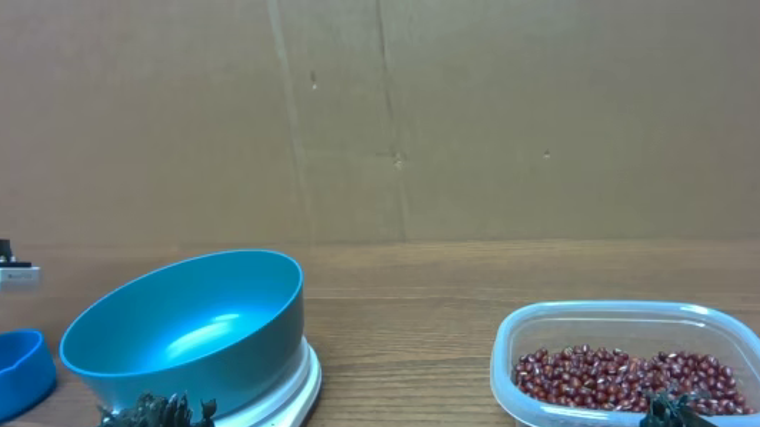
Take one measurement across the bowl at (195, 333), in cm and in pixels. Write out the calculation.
Actual span ~ 16.4 cm
Opposite edges: (65, 333), (302, 333)
Apparent span = 302 - 65 = 237 px
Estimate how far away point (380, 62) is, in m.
0.567
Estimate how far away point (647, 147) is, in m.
0.540
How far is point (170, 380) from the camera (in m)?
0.274
